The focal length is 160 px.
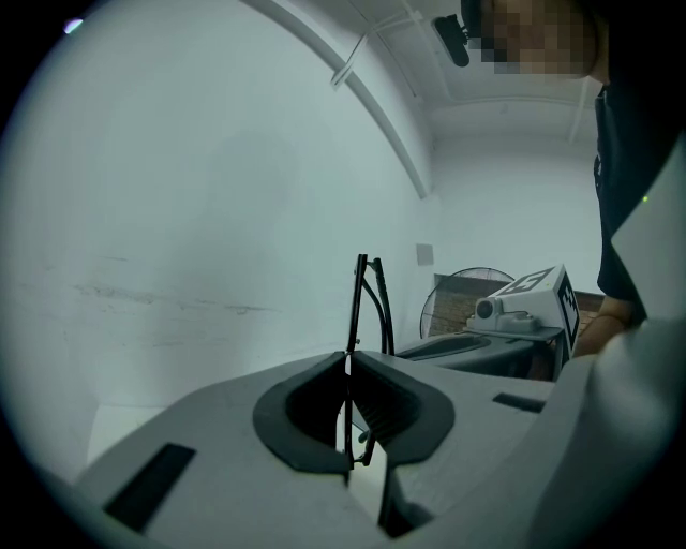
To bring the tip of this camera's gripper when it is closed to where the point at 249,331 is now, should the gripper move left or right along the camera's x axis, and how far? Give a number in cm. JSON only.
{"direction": "left", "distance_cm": 27.1}

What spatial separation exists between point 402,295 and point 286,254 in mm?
1019

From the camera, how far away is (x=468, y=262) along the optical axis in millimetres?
1230

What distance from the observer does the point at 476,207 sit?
4.099 ft

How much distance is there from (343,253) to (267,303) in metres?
0.355

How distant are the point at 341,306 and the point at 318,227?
0.338m

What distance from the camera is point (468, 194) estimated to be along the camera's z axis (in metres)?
1.301

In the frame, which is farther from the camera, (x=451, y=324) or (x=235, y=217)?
(x=451, y=324)

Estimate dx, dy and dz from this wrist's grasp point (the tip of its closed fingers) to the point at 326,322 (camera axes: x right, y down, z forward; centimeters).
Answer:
(-7.7, 14.5, 51.3)

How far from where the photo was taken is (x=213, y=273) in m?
0.322

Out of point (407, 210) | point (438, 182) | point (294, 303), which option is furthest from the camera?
point (438, 182)

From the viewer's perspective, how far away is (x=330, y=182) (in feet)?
1.838

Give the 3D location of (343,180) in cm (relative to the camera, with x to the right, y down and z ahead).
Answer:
(-0.1, -37.3, 60.9)

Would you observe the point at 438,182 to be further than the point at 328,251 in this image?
Yes

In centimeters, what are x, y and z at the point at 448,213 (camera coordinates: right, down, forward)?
(103.5, -57.6, 138.9)

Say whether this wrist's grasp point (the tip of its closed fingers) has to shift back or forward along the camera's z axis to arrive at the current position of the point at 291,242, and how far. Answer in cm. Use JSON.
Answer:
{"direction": "forward", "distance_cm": 36.4}

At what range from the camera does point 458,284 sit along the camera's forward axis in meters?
1.362

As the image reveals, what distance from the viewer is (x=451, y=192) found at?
4.585 feet

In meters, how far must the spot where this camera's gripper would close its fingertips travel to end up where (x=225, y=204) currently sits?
0.417

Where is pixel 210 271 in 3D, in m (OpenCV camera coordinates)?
(-0.310, -0.001, 0.316)

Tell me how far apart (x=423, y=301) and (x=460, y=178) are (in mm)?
1371

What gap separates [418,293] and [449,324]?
0.455m

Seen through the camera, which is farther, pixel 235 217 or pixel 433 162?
pixel 433 162

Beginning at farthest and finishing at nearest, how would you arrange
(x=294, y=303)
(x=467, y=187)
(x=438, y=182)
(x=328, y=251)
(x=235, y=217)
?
1. (x=438, y=182)
2. (x=467, y=187)
3. (x=328, y=251)
4. (x=294, y=303)
5. (x=235, y=217)

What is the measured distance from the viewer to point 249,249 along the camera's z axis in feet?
1.254

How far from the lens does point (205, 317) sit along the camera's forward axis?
0.311m

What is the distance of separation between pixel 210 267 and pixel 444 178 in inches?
81.64
